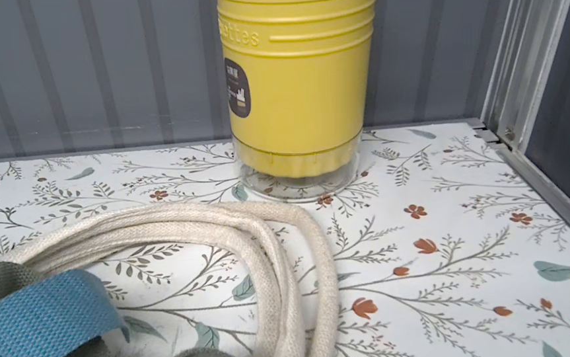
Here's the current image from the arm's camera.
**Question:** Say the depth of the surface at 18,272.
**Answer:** roughly 22.3 centimeters

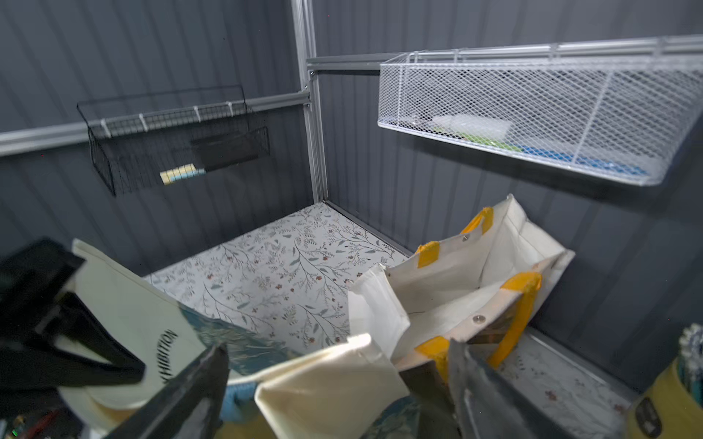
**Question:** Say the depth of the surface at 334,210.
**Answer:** roughly 93.8 centimeters

